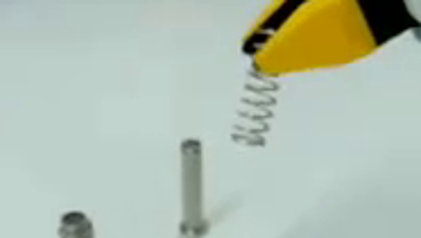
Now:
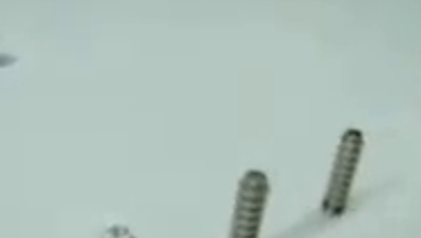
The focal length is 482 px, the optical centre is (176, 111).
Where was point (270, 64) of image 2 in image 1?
[129, 85]
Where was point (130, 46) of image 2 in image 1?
out of view
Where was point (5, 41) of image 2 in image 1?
out of view
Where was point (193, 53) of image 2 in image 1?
[49, 89]
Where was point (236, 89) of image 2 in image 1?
[91, 119]
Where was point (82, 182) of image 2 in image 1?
out of view
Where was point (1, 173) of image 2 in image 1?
out of view
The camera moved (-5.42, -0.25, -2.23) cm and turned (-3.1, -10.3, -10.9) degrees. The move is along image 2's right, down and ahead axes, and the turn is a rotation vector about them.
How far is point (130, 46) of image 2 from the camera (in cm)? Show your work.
In image 1: out of view, so can't triangulate
Estimated depth ≈ 54.8 cm
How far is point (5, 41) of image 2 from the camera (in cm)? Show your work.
In image 1: out of view, so can't triangulate
Estimated depth ≈ 53.9 cm
